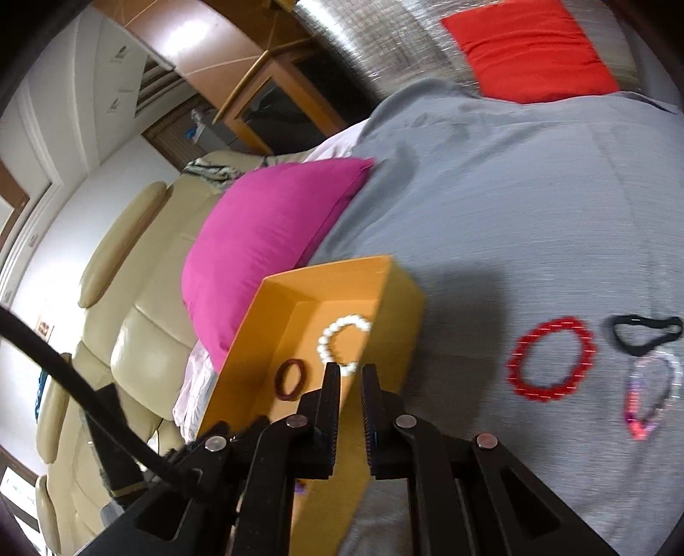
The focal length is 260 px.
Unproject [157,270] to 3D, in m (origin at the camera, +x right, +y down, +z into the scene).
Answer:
(-0.530, -0.085, 0.597)

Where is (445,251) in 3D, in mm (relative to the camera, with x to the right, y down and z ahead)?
(101, -50, 251)

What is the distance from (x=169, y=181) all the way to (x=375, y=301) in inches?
179.63

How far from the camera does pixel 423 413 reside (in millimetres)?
176

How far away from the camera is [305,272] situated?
0.886ft

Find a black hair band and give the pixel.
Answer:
(645,334)

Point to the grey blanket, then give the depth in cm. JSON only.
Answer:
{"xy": [513, 205], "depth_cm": 22.0}

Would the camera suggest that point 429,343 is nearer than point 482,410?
No

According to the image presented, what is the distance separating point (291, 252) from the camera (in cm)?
34.8

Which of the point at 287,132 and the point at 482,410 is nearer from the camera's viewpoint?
the point at 482,410

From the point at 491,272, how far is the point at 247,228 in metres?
0.335

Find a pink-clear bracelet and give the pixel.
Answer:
[650,393]

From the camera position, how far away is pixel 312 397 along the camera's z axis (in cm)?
9.8

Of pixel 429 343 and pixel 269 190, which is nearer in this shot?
pixel 429 343

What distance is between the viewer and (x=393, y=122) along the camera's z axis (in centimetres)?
42.9

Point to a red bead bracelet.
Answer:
[551, 359]

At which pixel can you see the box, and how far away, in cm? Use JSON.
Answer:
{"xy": [402, 299], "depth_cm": 19.3}

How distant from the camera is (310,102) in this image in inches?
26.07

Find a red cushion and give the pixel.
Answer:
(530, 46)

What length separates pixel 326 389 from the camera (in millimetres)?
100

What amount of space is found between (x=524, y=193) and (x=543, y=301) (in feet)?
0.459

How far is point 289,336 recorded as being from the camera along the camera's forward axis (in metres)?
0.327

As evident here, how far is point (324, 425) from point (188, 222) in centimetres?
81.3
